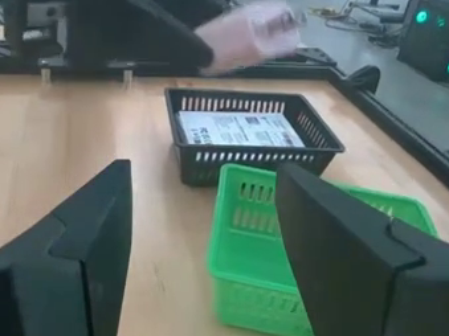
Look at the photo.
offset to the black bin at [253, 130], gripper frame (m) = right by 0.064; down by 0.110; forward by 0.302
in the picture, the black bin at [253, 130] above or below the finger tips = above
